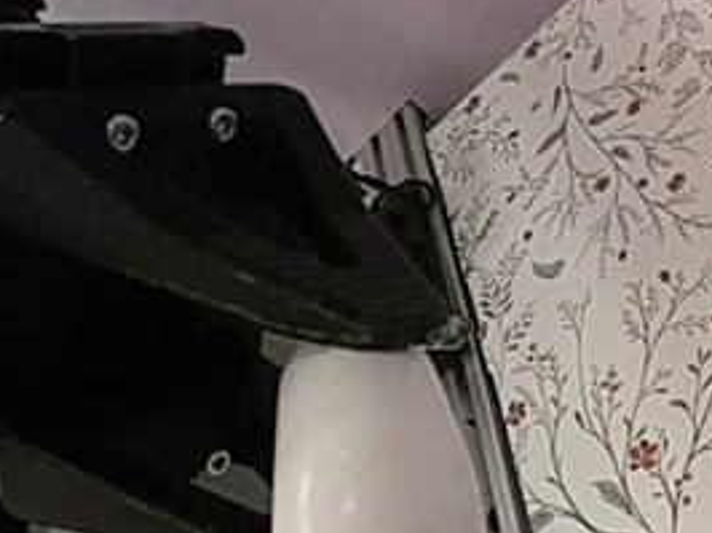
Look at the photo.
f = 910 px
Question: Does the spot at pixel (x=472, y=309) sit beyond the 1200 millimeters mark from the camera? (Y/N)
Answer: N.

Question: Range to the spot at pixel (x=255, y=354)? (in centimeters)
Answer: In this image, the depth of the spot at pixel (x=255, y=354) is roughly 20.1 centimeters.

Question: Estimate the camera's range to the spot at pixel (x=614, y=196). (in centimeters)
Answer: The distance between the lens and the spot at pixel (x=614, y=196) is 50.3 centimeters.

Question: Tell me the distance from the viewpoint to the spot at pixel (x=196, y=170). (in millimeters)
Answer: Seen from the camera, the spot at pixel (x=196, y=170) lies at a depth of 161 millimeters.

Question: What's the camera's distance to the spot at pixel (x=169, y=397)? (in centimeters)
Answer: The distance between the lens and the spot at pixel (x=169, y=397) is 18.6 centimeters.

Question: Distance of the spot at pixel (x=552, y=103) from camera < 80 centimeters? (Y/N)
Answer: Y.

